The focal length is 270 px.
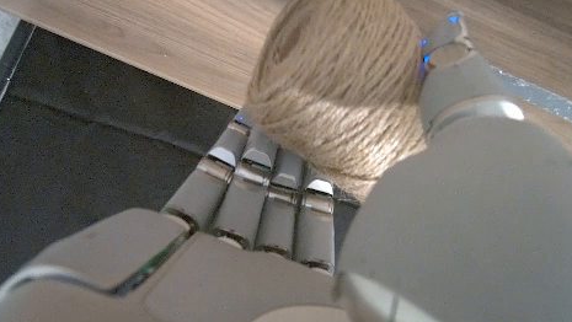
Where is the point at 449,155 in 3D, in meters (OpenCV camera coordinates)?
(0.035, -0.001, 0.058)

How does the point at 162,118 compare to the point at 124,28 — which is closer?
the point at 124,28

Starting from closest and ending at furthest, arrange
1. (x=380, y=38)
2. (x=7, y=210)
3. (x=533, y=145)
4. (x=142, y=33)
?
(x=533, y=145) → (x=380, y=38) → (x=142, y=33) → (x=7, y=210)

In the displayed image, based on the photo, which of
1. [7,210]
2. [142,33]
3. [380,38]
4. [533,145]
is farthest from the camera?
[7,210]

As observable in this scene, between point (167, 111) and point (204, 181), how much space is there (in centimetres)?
43.2

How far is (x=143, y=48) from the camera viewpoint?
0.427 metres

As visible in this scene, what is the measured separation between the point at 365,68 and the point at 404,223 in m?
0.062

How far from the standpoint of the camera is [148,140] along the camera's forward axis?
480 millimetres

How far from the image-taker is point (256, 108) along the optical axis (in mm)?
114

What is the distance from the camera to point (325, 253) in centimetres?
10.5

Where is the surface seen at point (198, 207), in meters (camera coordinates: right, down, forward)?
(-0.031, 0.016, 0.098)

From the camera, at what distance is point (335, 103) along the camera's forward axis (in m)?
0.103

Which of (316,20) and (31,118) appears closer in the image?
(316,20)

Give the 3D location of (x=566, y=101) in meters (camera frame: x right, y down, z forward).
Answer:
(0.259, -0.050, 0.254)

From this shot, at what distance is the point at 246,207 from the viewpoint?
4.20 inches

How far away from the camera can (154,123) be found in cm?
48.8

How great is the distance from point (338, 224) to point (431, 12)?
1.022ft

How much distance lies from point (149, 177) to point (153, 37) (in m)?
0.200

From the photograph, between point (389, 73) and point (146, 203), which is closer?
point (389, 73)

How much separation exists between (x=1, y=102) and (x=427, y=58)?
65.1cm

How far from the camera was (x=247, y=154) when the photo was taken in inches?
4.92

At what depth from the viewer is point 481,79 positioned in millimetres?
81

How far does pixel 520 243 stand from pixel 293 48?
88mm
